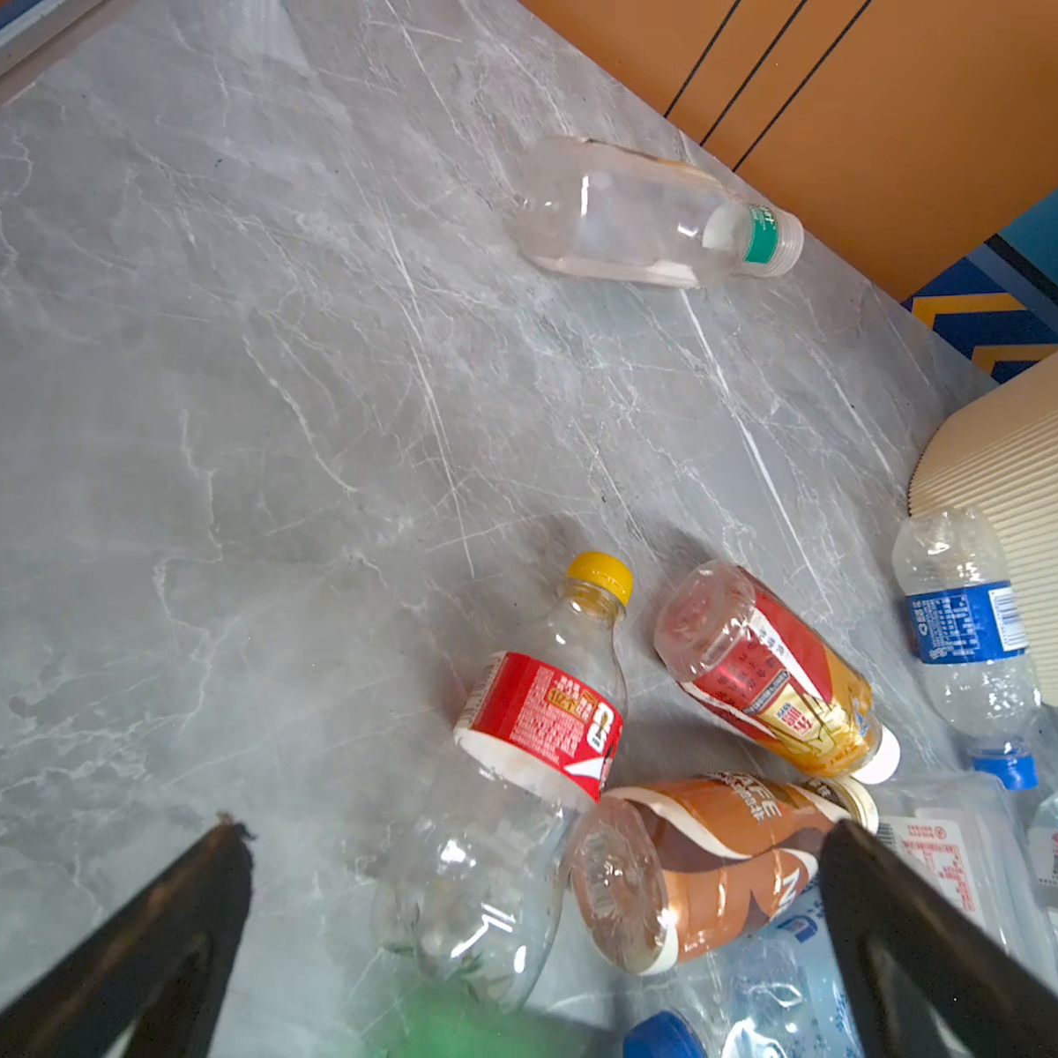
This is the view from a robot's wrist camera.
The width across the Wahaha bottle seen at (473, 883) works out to 53 mm.
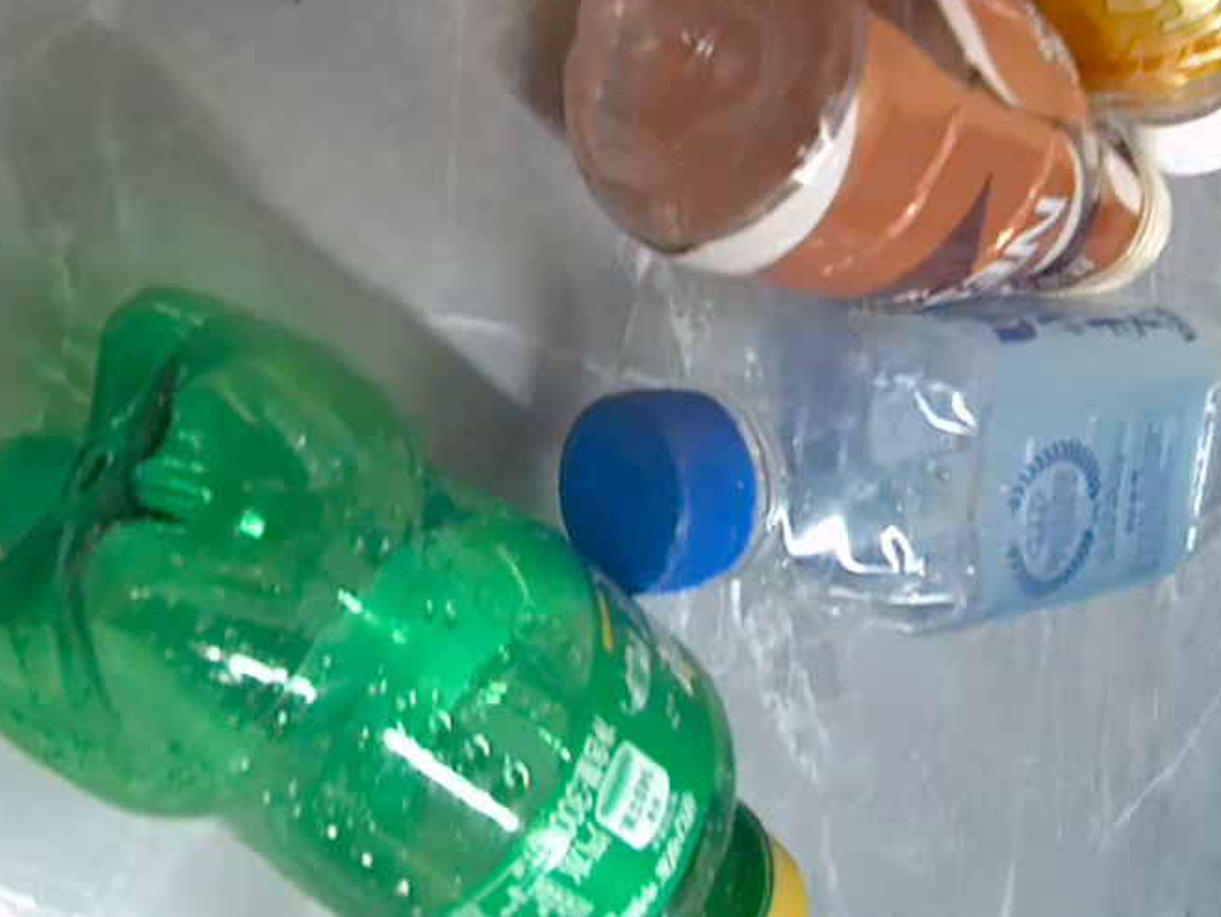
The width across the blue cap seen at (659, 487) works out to 34 mm.
